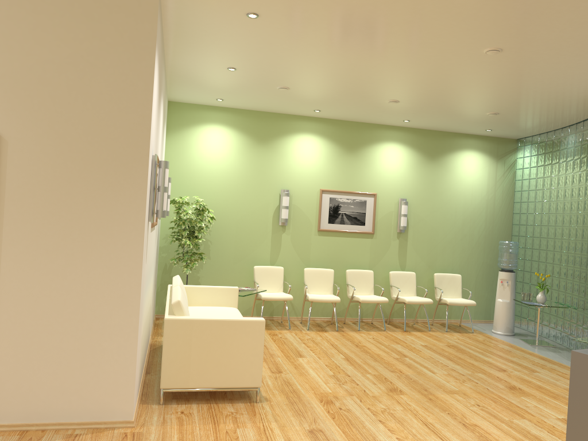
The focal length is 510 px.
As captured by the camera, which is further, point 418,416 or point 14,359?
point 418,416

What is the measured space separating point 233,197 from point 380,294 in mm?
3000

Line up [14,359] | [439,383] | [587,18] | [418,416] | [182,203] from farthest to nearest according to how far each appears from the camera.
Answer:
[182,203]
[439,383]
[418,416]
[587,18]
[14,359]

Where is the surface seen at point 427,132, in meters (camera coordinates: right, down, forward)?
(2.32, -1.53, 8.84)

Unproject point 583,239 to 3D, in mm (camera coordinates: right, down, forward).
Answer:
(4112, 265, 7228)

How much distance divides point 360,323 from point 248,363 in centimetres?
422

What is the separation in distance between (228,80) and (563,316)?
6.00 meters

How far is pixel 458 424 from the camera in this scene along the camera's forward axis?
4303 millimetres

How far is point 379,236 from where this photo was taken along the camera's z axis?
8.66 m

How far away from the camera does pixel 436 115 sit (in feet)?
25.2

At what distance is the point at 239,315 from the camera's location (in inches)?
230

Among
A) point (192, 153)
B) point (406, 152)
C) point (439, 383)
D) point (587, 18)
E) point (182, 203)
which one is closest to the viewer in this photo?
point (587, 18)

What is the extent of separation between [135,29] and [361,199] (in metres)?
5.41

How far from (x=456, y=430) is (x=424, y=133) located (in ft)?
18.8

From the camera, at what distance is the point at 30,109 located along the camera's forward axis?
367 centimetres

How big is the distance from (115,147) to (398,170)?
19.2 feet

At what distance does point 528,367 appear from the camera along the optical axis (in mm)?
6305

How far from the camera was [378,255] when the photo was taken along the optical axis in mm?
8667

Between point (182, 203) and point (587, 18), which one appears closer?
point (587, 18)

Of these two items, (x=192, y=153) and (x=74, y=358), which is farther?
(x=192, y=153)

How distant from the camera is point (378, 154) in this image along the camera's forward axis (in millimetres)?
8645

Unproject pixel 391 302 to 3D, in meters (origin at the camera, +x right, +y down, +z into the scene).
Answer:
(1.67, 1.41, 8.74)

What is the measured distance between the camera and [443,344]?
724 centimetres
